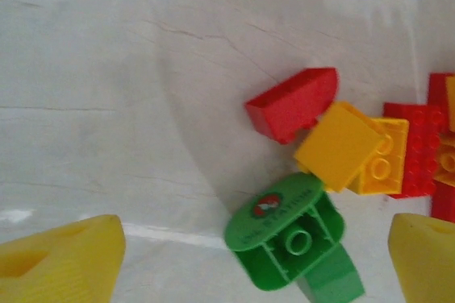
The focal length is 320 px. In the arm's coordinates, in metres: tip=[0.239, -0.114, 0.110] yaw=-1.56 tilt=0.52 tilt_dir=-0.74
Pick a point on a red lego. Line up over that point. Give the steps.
Red lego: pixel (289, 108)
Going straight down, the gripper lands at: (194, 161)
Offset right in the image ≈ 0.042 m
Offset up in the image ≈ 0.032 m
Image right, in the arm's axes = (cos(yaw), sin(yaw)) = (cos(-1.56), sin(-1.56)) = (0.011, -1.000)
Image up, in the arm's axes = (-sin(yaw), cos(yaw)) = (1.000, 0.011)
Move = offset right · image right + offset up · image up = 0.042 · (0.011, -1.000) + 0.032 · (1.000, 0.011) = (0.032, -0.042) m
Goal = tip + move = (0.239, -0.114) + (0.032, -0.042) = (0.271, -0.156) m
Distance to move = √(0.032² + (-0.042)²) = 0.053 m
Lined up before the move (within 0.02 m)? 0.053 ≥ 0.02, so no
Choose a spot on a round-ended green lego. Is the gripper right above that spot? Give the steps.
Round-ended green lego: pixel (285, 230)
Going straight down, the gripper lands at: (194, 161)
Offset right in the image ≈ 0.039 m
Offset up in the image ≈ -0.031 m
Image right, in the arm's axes = (cos(yaw), sin(yaw)) = (cos(-1.56), sin(-1.56)) = (0.011, -1.000)
Image up, in the arm's axes = (-sin(yaw), cos(yaw)) = (1.000, 0.011)
Move = offset right · image right + offset up · image up = 0.039 · (0.011, -1.000) + (-0.031) · (1.000, 0.011) = (-0.031, -0.039) m
Goal = tip + move = (0.239, -0.114) + (-0.031, -0.039) = (0.208, -0.153) m
Distance to move = √((-0.031)² + (-0.039)²) = 0.050 m
Lined up (within 0.02 m)? 0.050 ≥ 0.02, so no
